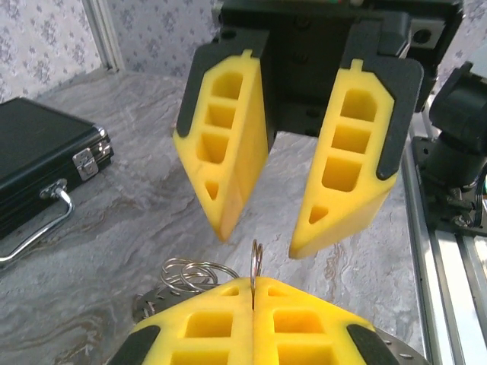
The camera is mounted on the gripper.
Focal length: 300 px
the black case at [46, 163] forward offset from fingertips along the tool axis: 26cm
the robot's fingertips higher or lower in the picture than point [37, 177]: Lower
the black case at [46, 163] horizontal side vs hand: Left
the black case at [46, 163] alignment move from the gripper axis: 25cm to the left and 6cm down
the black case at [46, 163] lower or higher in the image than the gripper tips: Higher
